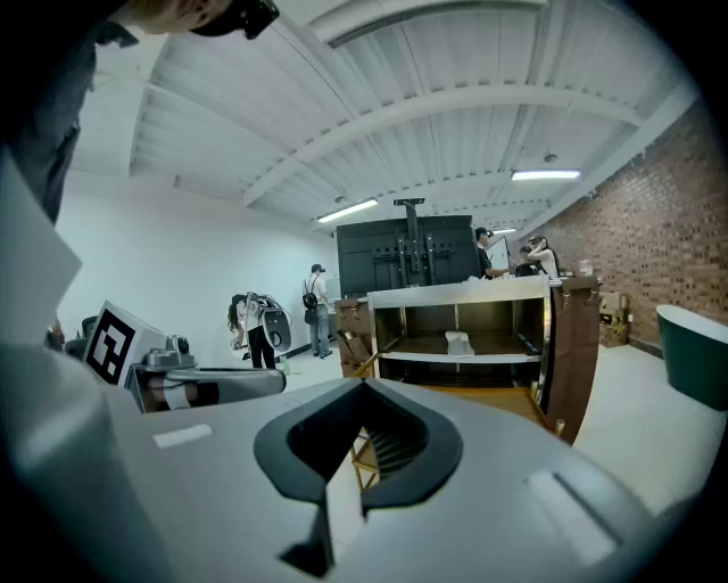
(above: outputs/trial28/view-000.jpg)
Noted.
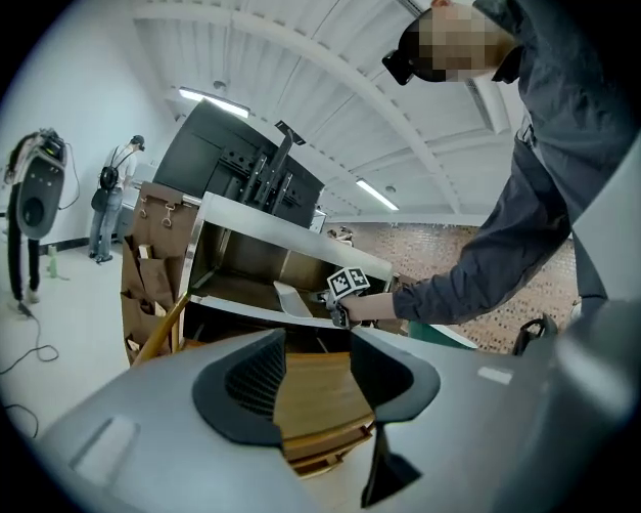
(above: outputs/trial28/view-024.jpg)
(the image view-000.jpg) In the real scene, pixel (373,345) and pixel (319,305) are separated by 232 cm, point to point.
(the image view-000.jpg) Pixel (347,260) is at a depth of 140 cm.
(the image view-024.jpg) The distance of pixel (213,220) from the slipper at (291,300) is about 41 cm.
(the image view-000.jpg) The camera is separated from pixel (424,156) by 206 cm.
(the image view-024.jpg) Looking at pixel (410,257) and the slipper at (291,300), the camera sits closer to the slipper at (291,300).
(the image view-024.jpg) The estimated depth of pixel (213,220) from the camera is 37 cm.
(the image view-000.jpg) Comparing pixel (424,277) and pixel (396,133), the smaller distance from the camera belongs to pixel (424,277).
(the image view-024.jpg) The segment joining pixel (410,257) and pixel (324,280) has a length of 307 cm.
